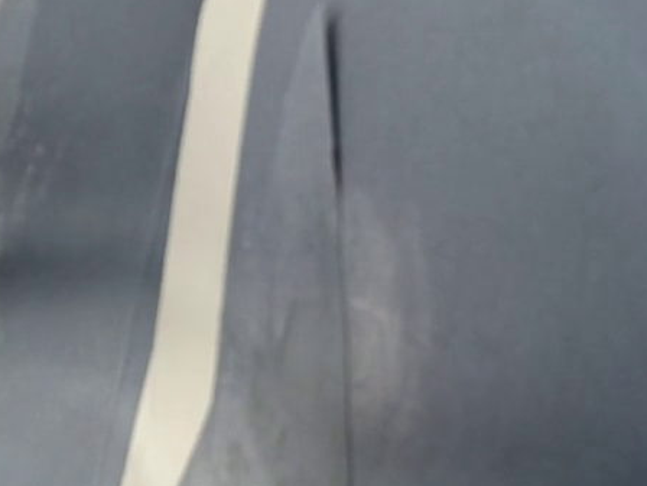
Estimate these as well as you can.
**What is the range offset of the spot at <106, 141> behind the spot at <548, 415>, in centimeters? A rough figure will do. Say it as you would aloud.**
five centimetres

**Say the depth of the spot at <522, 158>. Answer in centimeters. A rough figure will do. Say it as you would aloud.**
nine centimetres

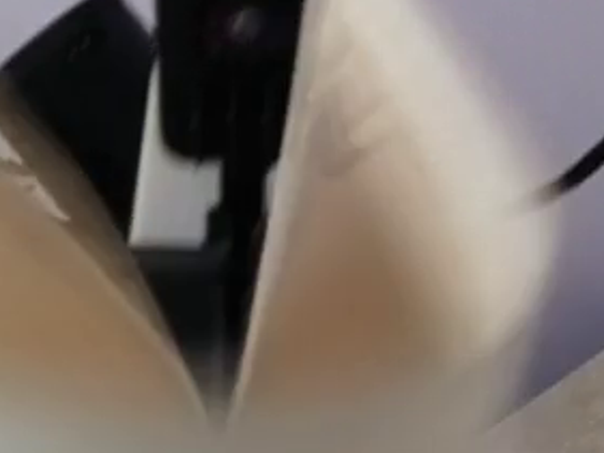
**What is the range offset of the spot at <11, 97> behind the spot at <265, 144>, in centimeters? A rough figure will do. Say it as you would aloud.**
seven centimetres

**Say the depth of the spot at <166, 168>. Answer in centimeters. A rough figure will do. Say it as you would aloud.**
twenty-four centimetres

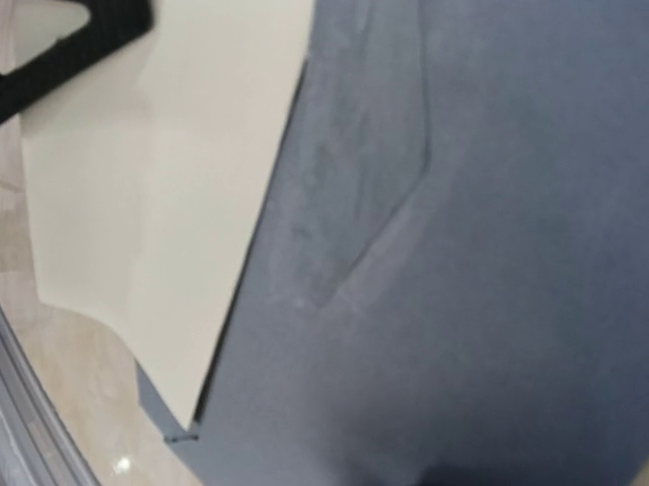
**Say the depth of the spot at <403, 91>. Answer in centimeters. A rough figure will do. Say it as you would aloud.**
nine centimetres

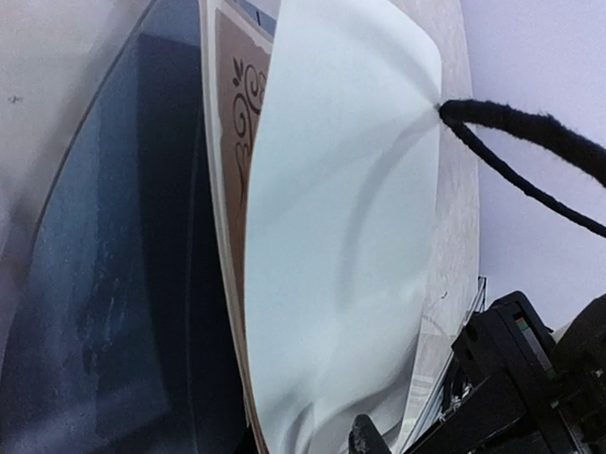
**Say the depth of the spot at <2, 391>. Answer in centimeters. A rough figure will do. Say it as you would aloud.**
six centimetres

